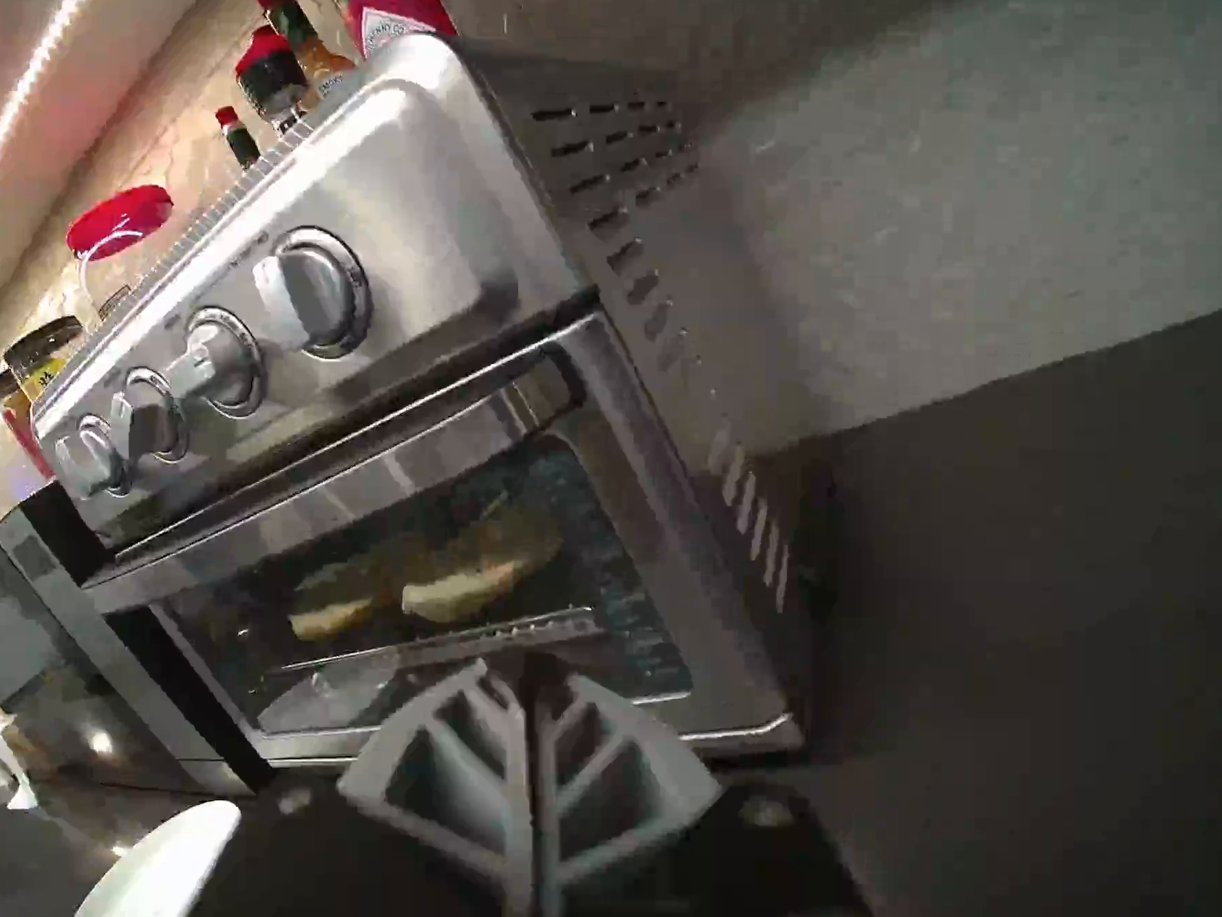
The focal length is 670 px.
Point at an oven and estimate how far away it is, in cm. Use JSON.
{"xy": [457, 287], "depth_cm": 22.1}
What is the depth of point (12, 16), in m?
0.412
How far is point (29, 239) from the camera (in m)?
0.841
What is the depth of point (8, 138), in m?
0.579
